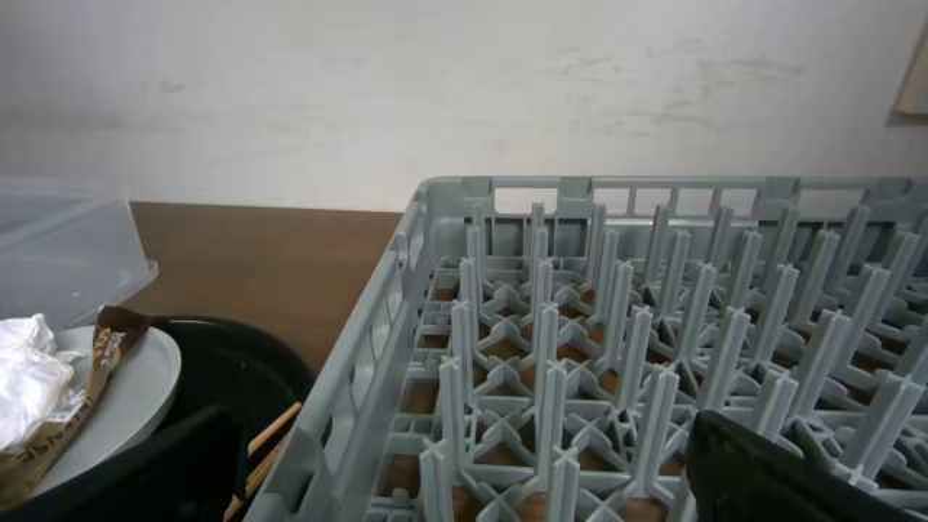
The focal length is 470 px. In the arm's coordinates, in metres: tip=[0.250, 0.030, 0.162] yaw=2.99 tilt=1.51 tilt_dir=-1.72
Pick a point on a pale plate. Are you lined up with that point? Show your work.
Pale plate: at (134, 405)
Going straight down, the gripper lands: below the picture
Error right in the picture ≈ -0.245 m
Error up in the picture ≈ 0.182 m
Picture right, in the arm's axes = (cos(yaw), sin(yaw)) = (cos(2.99), sin(2.99)) = (-0.989, 0.151)
Picture up, in the arm's axes = (-sin(yaw), cos(yaw)) = (-0.151, -0.989)
Move = error right * picture right + error up * picture up = -0.245 * (-0.989, 0.151) + 0.182 * (-0.151, -0.989) = (0.215, -0.217) m
Goal = tip + move = (0.250, 0.030) + (0.215, -0.217) = (0.465, -0.187) m
Length of the move = sqrt(0.215^2 + (-0.217)^2) = 0.305 m
Lined up (within 0.02 m)? 0.305 >= 0.02, so no
